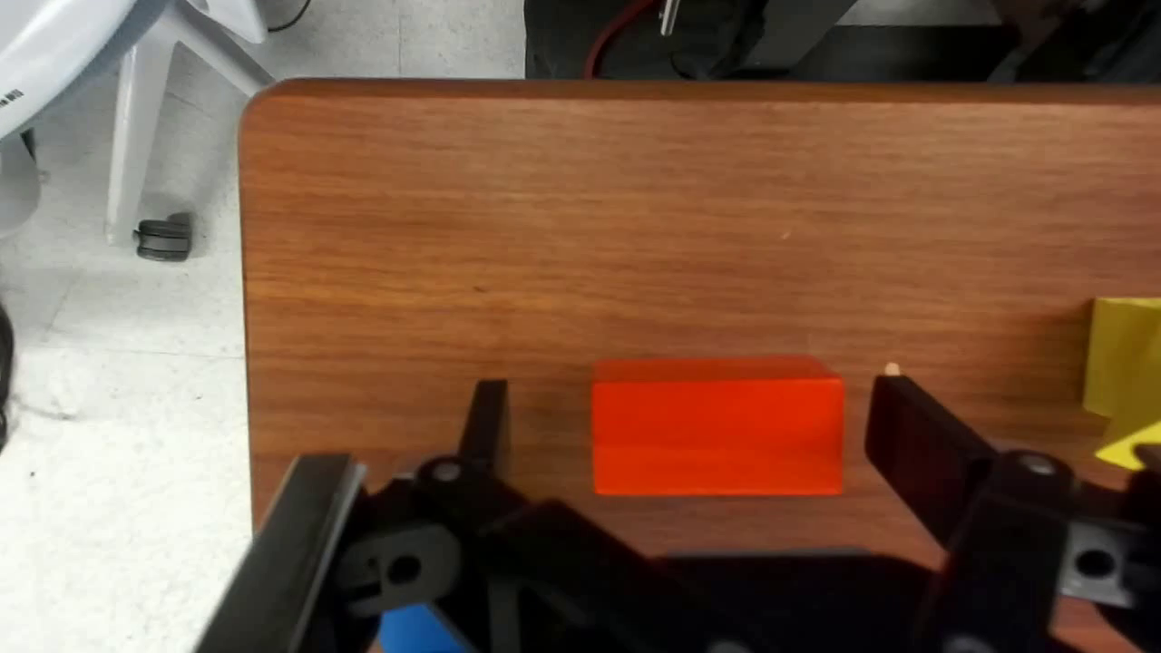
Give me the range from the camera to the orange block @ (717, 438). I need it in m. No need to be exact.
around 0.16 m
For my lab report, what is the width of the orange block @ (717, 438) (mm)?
around 35 mm
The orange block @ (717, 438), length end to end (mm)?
around 58 mm
